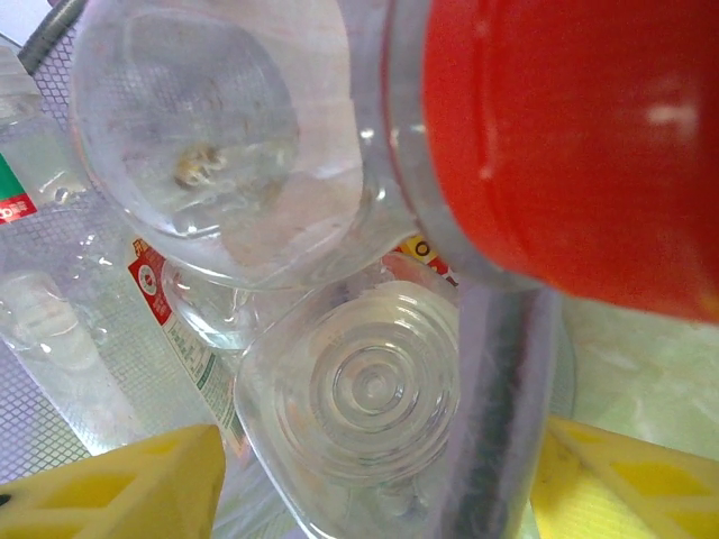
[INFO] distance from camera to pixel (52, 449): 18.9 centimeters
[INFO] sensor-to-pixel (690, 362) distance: 26.3 centimeters
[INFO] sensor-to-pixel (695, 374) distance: 26.1 centimeters
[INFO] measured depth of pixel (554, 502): 7.8 centimeters
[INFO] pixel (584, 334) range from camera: 29.8 centimeters
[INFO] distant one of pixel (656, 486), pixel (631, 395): pixel (631, 395)
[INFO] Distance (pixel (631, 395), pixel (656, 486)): 24.5 centimeters
